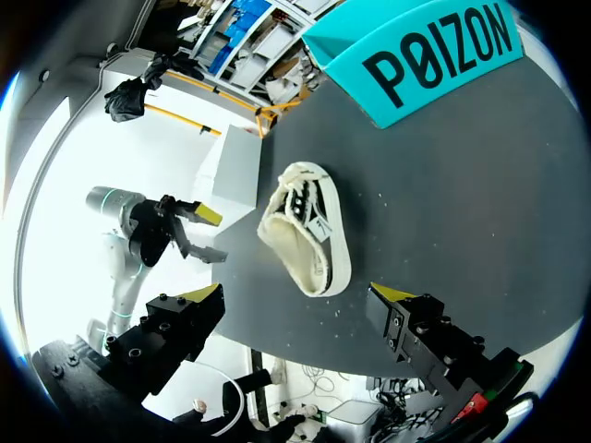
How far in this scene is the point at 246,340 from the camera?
45.3 cm

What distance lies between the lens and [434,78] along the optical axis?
0.579ft

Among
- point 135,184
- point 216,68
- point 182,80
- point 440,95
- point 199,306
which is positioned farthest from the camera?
point 216,68

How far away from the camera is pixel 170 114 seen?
44.11 inches

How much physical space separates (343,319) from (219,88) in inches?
98.32

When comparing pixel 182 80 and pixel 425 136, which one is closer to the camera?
pixel 425 136

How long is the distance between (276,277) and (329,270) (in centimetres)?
18.7

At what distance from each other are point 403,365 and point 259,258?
40.3 centimetres

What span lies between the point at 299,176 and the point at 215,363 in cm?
182.3

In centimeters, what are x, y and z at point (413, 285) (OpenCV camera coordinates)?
(14.5, 8.3, 20.3)

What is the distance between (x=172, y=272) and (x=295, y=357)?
4.539ft

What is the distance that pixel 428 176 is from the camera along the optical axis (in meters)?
0.216

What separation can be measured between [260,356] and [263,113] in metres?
2.569

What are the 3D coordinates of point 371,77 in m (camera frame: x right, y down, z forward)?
(0.102, -0.193, 0.199)

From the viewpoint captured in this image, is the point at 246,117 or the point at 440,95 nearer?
the point at 440,95

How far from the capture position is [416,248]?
0.213 meters

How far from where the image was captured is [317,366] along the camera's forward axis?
0.887ft

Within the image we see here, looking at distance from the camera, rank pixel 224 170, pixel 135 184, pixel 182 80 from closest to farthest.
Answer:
pixel 224 170
pixel 135 184
pixel 182 80

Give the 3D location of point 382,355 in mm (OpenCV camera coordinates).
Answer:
(117, 185, 198)

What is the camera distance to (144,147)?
51.13 inches

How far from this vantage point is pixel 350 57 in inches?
6.90

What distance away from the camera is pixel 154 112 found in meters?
1.386

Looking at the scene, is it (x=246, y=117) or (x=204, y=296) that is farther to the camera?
(x=246, y=117)
